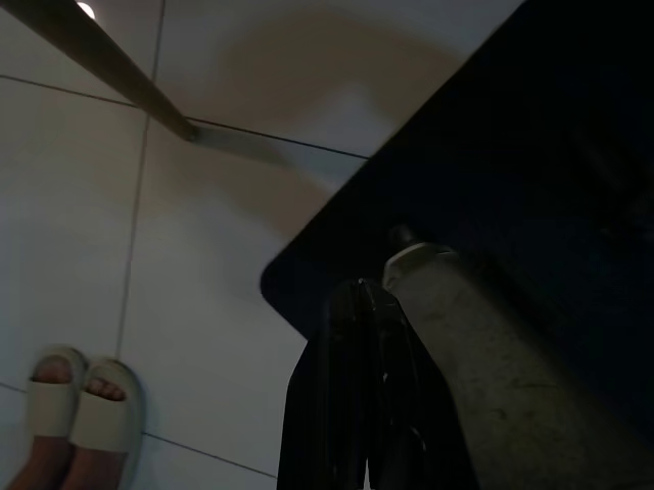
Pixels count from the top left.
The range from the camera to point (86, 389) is 634 millimeters.
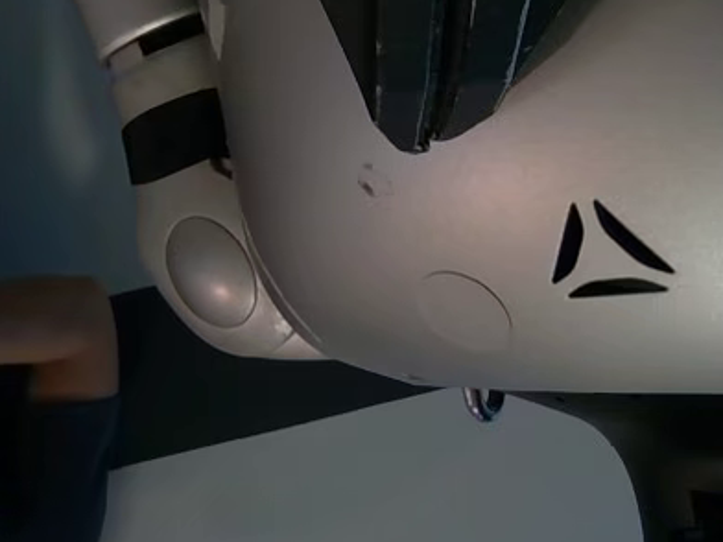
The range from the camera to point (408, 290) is 139 millimeters.
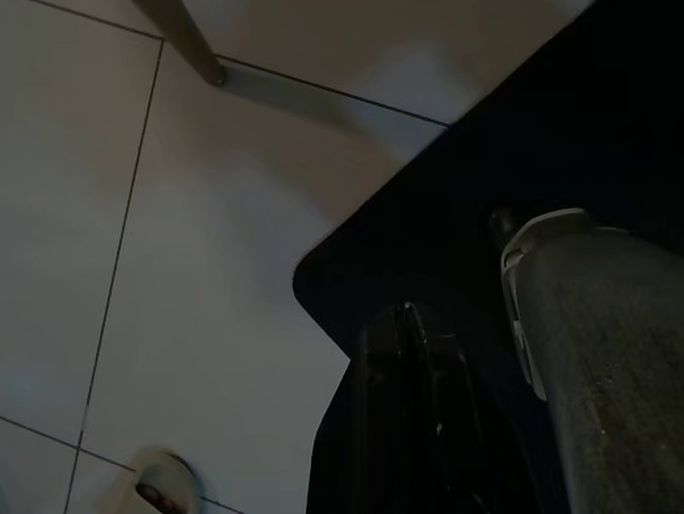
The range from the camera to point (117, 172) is 614 millimeters.
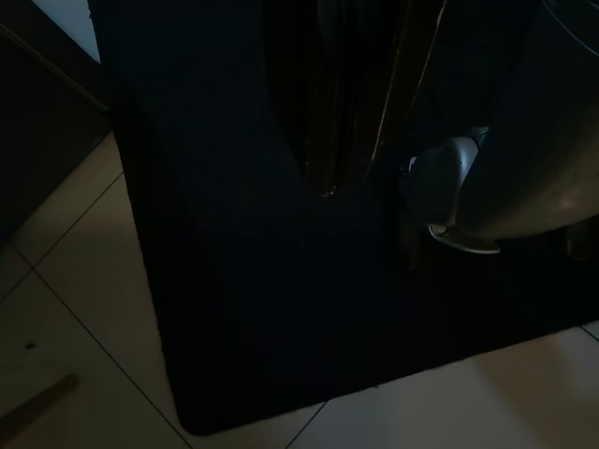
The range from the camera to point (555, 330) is 597 millimeters.
